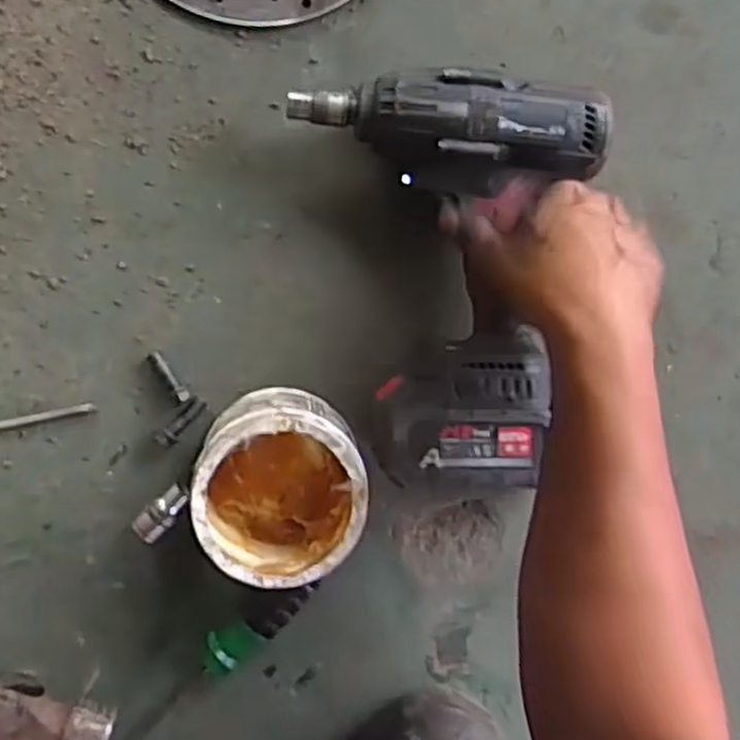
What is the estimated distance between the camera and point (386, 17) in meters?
0.492

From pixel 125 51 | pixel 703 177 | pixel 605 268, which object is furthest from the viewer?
pixel 703 177

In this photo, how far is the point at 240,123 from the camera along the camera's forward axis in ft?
1.610

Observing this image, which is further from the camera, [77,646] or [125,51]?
[77,646]

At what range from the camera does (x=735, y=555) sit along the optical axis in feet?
1.988

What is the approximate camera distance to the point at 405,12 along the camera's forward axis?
1.619 feet

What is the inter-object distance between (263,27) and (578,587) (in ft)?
1.276

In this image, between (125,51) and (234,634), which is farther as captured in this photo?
(234,634)

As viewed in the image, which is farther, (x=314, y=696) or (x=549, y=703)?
(x=314, y=696)

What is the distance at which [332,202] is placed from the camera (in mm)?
502

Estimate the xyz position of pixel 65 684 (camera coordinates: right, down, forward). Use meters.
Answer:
(-0.206, 0.209, 0.545)

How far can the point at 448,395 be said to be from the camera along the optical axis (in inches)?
18.32

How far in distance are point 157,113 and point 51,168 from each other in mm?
77

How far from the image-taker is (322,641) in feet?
1.848

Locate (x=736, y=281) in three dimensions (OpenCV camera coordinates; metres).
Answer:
(0.269, -0.066, 0.548)

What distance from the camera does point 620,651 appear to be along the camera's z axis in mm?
379

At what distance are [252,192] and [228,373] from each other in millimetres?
123

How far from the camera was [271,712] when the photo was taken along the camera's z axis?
562 millimetres

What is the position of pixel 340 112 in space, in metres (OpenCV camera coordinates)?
(-0.019, -0.160, 0.456)

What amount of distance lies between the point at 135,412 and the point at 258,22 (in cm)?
27.2

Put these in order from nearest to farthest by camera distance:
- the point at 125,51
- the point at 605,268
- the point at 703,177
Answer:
the point at 605,268, the point at 125,51, the point at 703,177

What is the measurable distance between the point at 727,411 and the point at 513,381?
8.07 inches

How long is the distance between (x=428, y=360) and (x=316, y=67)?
0.210m
